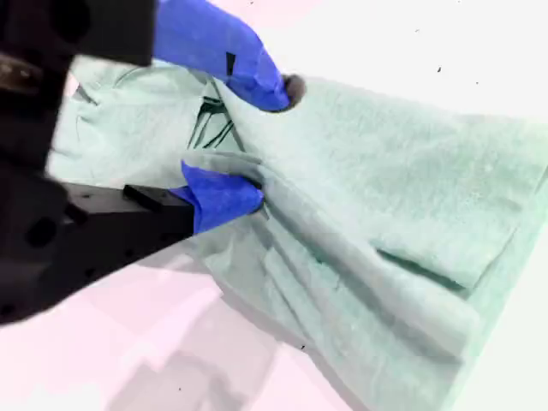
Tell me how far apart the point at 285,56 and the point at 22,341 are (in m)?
0.23

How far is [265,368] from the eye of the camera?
0.458 ft

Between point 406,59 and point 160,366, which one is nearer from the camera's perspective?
point 160,366

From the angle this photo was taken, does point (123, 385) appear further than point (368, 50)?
No

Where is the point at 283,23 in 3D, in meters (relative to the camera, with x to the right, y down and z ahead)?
(-0.007, -0.147, 0.285)

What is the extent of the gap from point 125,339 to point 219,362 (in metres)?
0.05

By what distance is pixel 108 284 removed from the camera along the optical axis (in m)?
0.18

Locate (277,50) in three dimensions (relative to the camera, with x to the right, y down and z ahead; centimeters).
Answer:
(-1.1, -11.6, 26.6)

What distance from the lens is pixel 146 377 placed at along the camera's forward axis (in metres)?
0.15

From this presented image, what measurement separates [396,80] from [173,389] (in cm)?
20.2

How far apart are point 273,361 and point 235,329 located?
22mm

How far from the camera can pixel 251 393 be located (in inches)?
5.34

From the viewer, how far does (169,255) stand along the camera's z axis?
18.3 centimetres

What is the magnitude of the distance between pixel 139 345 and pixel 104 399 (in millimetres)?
23

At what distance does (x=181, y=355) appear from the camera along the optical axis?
15.1cm

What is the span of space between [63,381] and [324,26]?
27.4 centimetres

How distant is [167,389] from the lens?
14.5 centimetres

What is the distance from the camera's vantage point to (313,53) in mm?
252

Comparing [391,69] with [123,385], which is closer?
[123,385]

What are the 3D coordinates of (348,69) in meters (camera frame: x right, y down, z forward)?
(0.035, -0.089, 0.233)

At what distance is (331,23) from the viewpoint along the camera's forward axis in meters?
0.27
